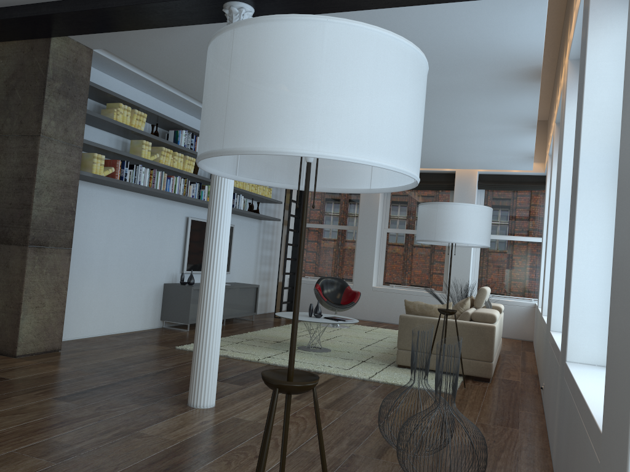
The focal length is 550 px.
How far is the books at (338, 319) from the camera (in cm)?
652.5
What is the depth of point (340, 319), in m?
6.535
